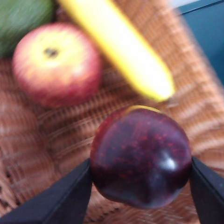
From this vantage point, how far off is the yellow banana at (122,51)?
Answer:
199 millimetres
Compare the green fruit at (17,19) with the plum at (140,156): which one is closer to the camera?
Answer:
the plum
Let's figure out how wide the red-yellow apple at (56,63) is.
Answer:
67 millimetres
Please compute the straight-line distance between the plum at (140,156) and the yellow banana at (122,51).
Answer:
129 millimetres
the red-yellow apple at (56,63) vs the basket at (222,140), which is further away
Answer:
the basket
